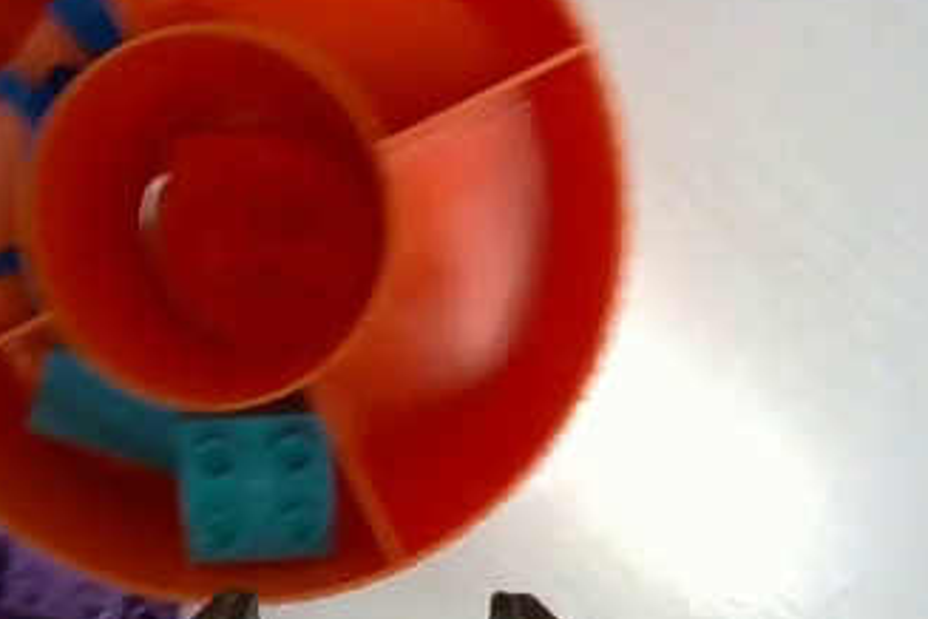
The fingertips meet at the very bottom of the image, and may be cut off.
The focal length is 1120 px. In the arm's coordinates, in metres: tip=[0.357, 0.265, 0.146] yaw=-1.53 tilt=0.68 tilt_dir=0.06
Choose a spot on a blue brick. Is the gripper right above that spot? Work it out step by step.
Blue brick: pixel (253, 475)
Where the gripper would land: (378, 484)
Gap right in the image ≈ -0.026 m
Gap up in the image ≈ 0.001 m
Image right, in the arm's axes = (cos(yaw), sin(yaw)) = (cos(-1.53), sin(-1.53)) = (0.041, -0.999)
Image up, in the arm's axes = (-sin(yaw), cos(yaw)) = (0.999, 0.041)
Move = gap right × image right + gap up × image up = -0.026 × (0.041, -0.999) + 0.001 × (0.999, 0.041) = (0.000, 0.026) m
New position = tip + move = (0.357, 0.265) + (0.000, 0.026) = (0.357, 0.291) m
Length of the move = √(0.000² + 0.026²) = 0.026 m
Lined up (within 0.02 m)? 0.026 ≥ 0.02, so no
